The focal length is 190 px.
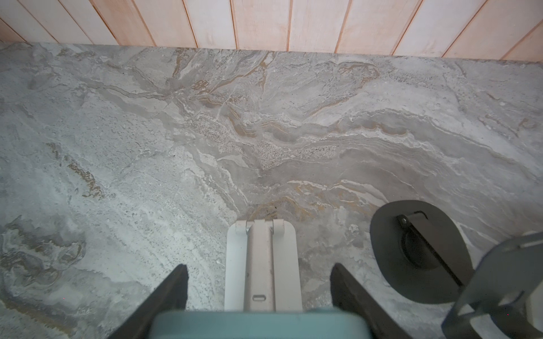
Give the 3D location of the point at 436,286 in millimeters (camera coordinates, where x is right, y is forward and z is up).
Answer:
(154, 163, -98)

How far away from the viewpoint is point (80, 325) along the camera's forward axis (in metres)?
0.17

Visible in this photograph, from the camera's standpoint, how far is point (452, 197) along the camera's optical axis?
0.628 ft

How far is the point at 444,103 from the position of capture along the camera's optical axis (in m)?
0.23

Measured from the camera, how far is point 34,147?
0.831ft

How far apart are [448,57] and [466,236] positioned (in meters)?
0.23

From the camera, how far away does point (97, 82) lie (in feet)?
0.95

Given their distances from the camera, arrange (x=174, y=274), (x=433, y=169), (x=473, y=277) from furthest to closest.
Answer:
1. (x=433, y=169)
2. (x=473, y=277)
3. (x=174, y=274)

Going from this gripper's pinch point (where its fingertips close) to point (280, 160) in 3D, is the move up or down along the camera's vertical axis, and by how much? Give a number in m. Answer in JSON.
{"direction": "up", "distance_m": 0.056}

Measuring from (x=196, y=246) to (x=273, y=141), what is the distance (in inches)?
5.34

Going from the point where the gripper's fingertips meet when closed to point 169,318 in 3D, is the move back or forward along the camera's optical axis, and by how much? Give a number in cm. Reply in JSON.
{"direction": "back", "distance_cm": 3.5}

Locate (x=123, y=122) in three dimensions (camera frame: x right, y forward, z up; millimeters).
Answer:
(-182, 257, 55)

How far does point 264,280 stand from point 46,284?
0.731 feet

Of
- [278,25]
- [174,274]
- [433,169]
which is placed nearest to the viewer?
[174,274]

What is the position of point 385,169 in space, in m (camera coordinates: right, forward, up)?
(0.140, 0.207, -0.004)

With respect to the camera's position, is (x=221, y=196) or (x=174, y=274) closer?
(x=174, y=274)

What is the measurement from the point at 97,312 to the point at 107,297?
0.01m

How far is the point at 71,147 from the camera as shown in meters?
0.25

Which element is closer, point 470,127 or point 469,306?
point 469,306

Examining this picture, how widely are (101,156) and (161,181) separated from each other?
0.304 feet

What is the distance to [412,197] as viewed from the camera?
19.4 cm

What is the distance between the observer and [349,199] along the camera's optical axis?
7.78 inches

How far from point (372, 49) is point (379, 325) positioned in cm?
31.2

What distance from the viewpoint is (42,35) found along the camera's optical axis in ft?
1.07

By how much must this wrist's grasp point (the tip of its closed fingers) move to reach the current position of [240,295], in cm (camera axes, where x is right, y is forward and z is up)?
(-1.4, 6.9, -5.4)

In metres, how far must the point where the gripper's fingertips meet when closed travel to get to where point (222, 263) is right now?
0.10

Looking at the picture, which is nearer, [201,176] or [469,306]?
[469,306]
